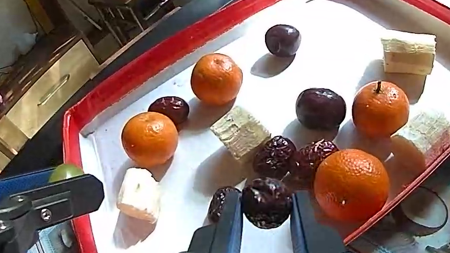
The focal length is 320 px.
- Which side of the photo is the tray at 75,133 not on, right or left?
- Right.
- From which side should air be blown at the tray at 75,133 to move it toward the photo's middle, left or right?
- Left.
